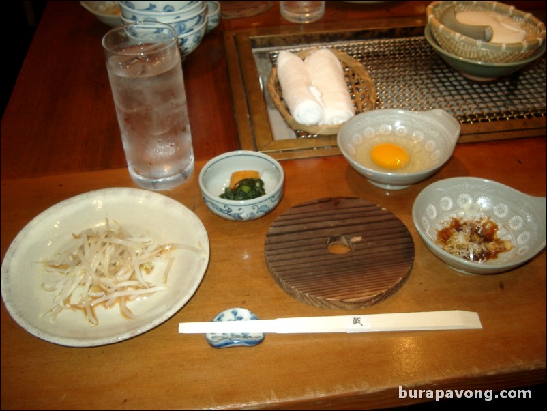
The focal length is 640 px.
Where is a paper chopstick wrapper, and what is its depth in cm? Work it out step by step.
Location: (340, 323)
Opposite edges: (179, 329), (479, 319)
Span in the image = √((479 - 179)² + (329 - 319)²) = 300 px
Actual span ≈ 21.8 cm
Depth = focal length · actual span / span in the image = 640 · 21.8 / 300 = 46.5 cm
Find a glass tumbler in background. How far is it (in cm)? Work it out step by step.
Location: (150, 103)
Opposite edges: (136, 22), (165, 189)
Span in the image = √((165 - 136)² + (189 - 22)²) = 169 px
Actual span ≈ 14.2 cm
Depth = focal length · actual span / span in the image = 640 · 14.2 / 169 = 53.8 cm
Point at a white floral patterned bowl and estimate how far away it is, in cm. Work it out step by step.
Location: (477, 205)
Opposite edges: (413, 204), (544, 234)
Span in the image = √((544 - 413)² + (234 - 204)²) = 134 px
Actual span ≈ 11.0 cm
Depth = focal length · actual span / span in the image = 640 · 11.0 / 134 = 52.5 cm
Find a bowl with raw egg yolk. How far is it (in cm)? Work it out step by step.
Location: (398, 144)
Opposite edges: (341, 151), (457, 138)
Span in the image = √((457 - 341)² + (151 - 138)²) = 117 px
Actual span ≈ 10.7 cm
Depth = focal length · actual span / span in the image = 640 · 10.7 / 117 = 58.5 cm
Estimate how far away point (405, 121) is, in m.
0.598
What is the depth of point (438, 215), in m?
0.533
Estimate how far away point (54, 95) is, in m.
0.699
